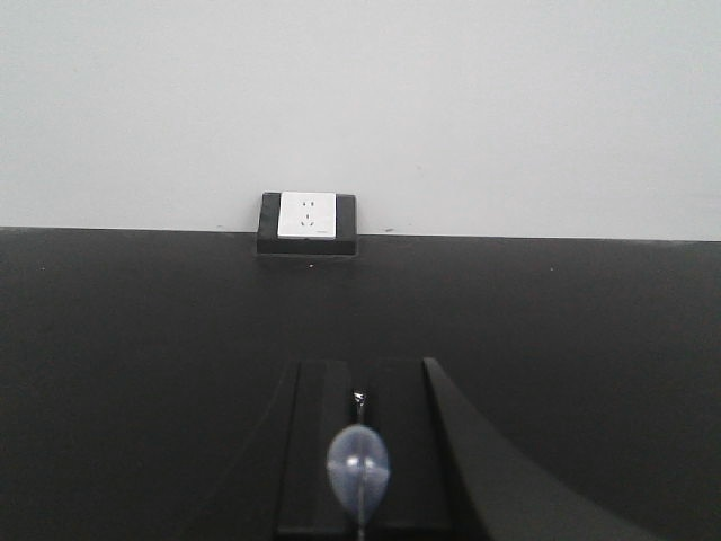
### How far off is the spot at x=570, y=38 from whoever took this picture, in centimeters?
79.7

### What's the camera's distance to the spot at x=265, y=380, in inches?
21.1

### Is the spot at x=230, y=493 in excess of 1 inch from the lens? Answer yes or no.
yes

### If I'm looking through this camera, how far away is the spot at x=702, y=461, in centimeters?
45.4

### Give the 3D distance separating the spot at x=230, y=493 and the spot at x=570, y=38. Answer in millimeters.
854

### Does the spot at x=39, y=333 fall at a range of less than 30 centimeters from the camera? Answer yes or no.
no

